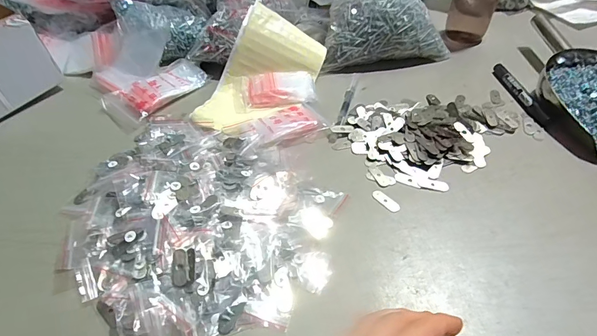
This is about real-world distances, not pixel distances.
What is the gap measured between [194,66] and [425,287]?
43.8cm

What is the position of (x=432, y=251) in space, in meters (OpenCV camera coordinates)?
(0.128, 0.080, 0.356)

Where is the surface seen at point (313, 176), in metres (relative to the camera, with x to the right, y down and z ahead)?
(0.017, 0.010, 0.424)

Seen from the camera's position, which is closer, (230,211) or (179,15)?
(230,211)

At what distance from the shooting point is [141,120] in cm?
48.8

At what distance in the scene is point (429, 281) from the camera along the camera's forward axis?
33.4 cm

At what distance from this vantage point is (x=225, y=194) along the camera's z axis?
0.38m

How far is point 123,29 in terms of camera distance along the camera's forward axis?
0.56m

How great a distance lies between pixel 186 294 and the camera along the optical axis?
12.50 inches

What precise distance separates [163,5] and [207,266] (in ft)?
1.48

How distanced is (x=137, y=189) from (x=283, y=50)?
285 millimetres

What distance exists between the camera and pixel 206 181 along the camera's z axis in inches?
15.26

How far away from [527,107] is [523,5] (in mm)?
319

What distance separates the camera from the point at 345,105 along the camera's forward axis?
516 mm

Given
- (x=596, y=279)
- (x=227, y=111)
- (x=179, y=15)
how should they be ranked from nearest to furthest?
(x=596, y=279)
(x=227, y=111)
(x=179, y=15)

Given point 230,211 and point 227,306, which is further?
point 230,211

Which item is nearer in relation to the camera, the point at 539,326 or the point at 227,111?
the point at 539,326

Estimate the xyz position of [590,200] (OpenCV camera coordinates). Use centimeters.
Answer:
(30.9, 3.4, 39.6)

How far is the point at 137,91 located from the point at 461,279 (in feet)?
1.49

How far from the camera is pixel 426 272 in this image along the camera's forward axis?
34.1cm

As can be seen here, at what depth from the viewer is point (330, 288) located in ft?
1.10

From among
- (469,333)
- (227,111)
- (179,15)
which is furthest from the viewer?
(179,15)

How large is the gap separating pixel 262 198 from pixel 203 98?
221mm
